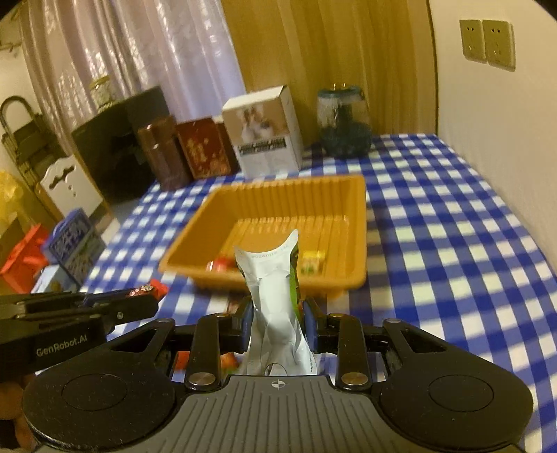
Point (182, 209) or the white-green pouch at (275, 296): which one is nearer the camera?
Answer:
The white-green pouch at (275, 296).
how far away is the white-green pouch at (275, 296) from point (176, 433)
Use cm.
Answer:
My estimate is 10 cm.
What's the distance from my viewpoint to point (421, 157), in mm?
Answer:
I'd estimate 519 mm.
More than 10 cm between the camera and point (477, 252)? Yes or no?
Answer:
yes
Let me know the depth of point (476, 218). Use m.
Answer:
About 0.35 m from the camera.
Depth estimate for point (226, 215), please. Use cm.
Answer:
Maybe 48 cm.
